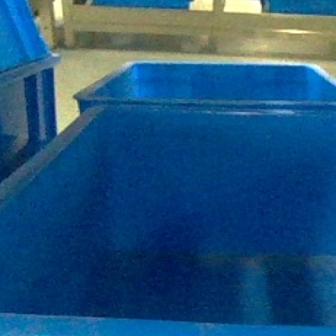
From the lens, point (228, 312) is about 52 cm away.
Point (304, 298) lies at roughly 53 cm from the camera.
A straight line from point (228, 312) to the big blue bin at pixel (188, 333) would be 35 cm long.
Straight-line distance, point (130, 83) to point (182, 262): 44 cm.
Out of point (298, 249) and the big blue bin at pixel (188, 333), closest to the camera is the big blue bin at pixel (188, 333).
